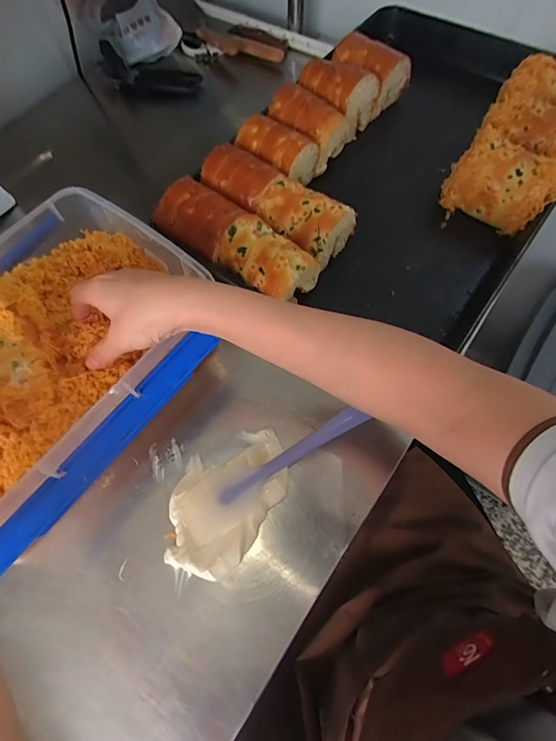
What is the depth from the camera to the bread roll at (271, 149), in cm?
51.1
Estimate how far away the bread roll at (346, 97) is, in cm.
55.6
